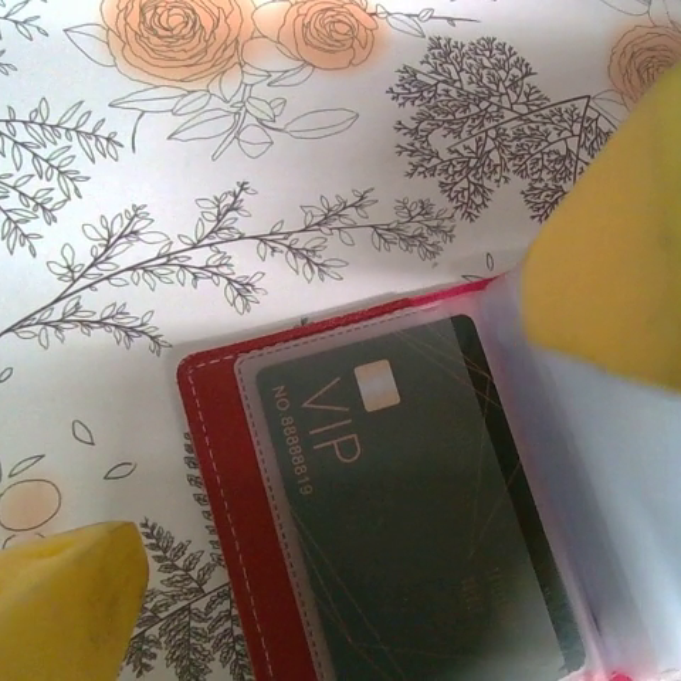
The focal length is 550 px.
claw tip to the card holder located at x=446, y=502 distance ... 37 mm
